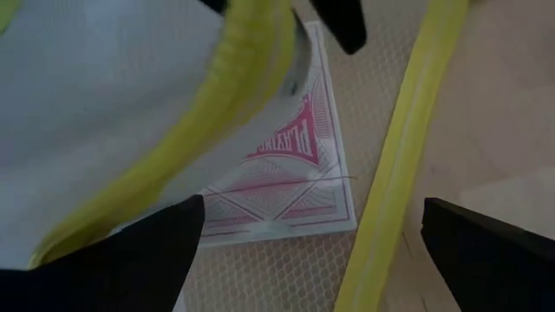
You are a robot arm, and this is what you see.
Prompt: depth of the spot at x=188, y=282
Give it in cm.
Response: From the viewpoint of this photo, the spot at x=188, y=282 is 12.7 cm away.

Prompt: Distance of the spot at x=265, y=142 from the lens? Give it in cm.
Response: The distance from the camera to the spot at x=265, y=142 is 13.8 cm.

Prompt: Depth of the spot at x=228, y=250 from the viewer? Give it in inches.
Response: In camera coordinates, the spot at x=228, y=250 has a depth of 5.1 in.

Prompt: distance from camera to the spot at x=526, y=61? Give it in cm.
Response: The spot at x=526, y=61 has a depth from the camera of 13.2 cm.

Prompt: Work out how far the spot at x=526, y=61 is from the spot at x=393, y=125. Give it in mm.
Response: The spot at x=393, y=125 lies at a distance from the spot at x=526, y=61 of about 71 mm.

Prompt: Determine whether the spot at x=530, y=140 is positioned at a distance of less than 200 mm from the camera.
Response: yes

